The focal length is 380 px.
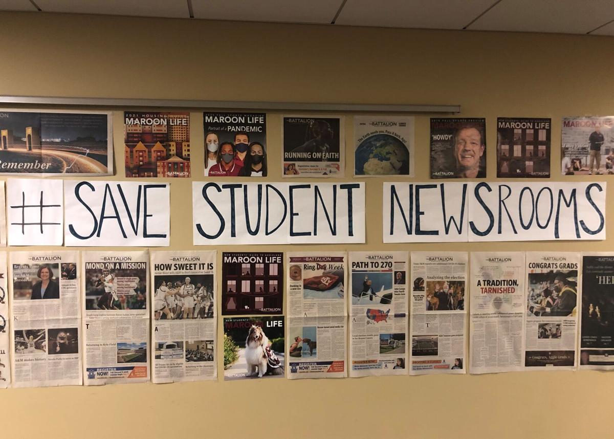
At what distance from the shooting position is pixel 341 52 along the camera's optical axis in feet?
4.52

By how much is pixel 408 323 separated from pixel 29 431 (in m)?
1.40

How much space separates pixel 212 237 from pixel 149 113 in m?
0.49

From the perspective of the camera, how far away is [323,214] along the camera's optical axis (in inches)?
55.0

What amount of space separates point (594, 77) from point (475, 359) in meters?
1.18

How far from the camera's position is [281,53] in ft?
4.46

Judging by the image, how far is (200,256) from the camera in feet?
4.48

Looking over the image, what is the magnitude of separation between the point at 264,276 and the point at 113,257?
1.77 feet

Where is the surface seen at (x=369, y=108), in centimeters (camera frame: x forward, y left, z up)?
(137, -23, 40)

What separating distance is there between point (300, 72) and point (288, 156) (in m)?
0.31

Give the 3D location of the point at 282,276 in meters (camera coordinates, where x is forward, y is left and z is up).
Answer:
(1.40, 0.09, -0.21)

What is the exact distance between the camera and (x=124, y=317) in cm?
135

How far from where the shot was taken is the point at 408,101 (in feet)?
4.62

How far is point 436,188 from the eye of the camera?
1.43m

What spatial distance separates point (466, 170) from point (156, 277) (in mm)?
1212

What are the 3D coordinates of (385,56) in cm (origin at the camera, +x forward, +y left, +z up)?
(139, -29, 60)

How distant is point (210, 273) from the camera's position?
1372 millimetres

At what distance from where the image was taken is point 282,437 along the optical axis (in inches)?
54.9
